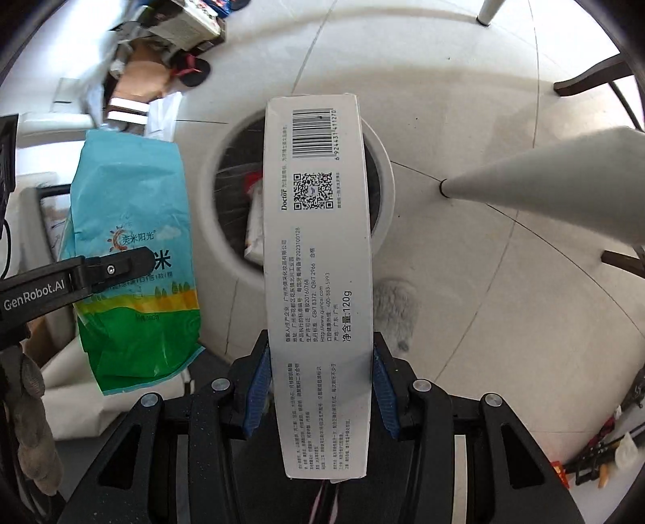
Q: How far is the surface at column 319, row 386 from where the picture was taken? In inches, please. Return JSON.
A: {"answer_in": 4.6}
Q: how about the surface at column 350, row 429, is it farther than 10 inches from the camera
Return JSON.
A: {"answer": false}
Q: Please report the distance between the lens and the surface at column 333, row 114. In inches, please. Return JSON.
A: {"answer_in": 4.5}
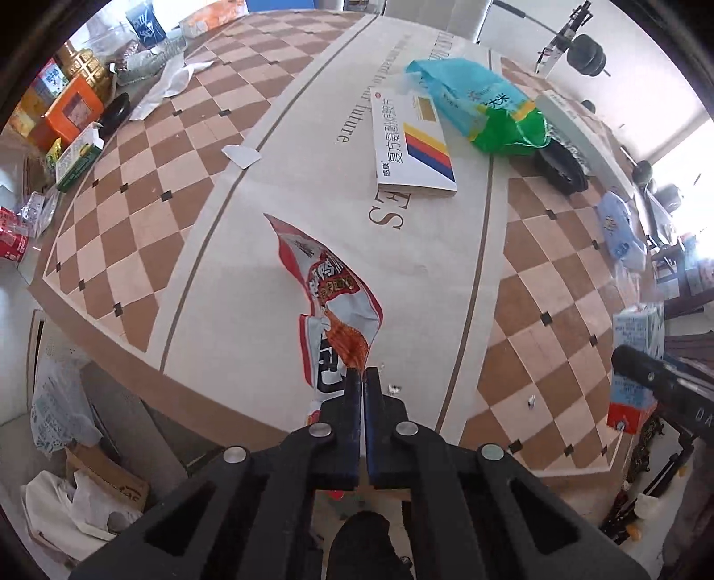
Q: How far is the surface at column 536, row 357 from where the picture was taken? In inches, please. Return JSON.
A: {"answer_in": 8.7}
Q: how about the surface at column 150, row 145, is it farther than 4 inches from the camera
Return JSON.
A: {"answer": true}
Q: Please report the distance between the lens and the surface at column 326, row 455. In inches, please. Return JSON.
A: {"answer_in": 2.8}
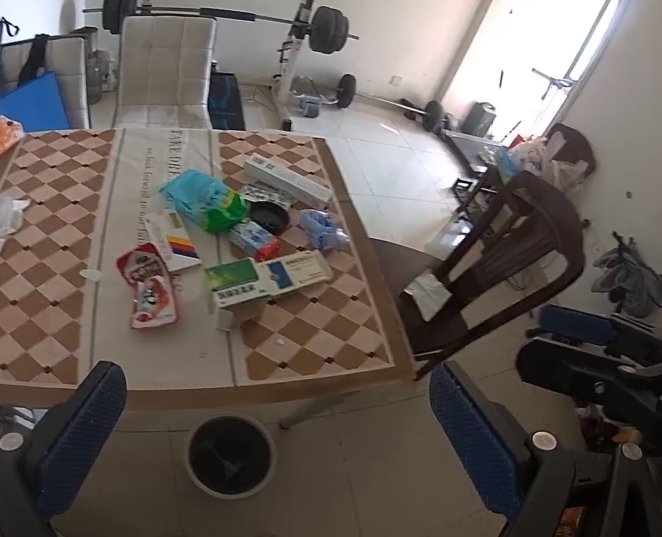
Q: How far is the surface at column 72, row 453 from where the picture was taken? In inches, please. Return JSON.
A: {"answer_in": 2.5}
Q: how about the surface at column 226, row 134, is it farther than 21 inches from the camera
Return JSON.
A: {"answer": true}
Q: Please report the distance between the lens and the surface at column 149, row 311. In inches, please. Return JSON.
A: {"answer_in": 20.6}
